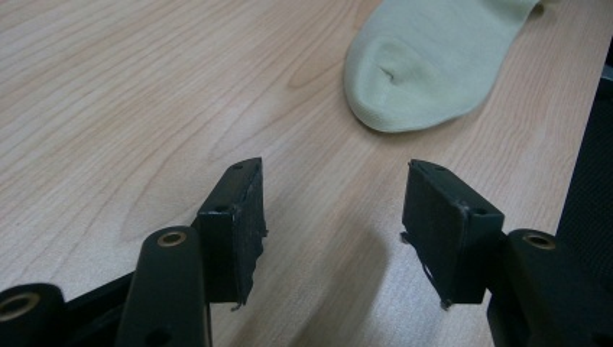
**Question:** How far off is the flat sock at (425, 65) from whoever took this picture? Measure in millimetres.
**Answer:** ~151 millimetres

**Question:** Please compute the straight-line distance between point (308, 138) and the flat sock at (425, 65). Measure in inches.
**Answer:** ~2.8 inches

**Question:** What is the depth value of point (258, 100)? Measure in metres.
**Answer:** ~0.135 metres

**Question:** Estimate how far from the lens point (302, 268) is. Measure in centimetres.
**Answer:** ~10.3 centimetres

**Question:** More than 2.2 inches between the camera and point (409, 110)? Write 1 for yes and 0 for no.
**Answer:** 1

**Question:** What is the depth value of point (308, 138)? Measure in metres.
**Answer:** ~0.129 metres

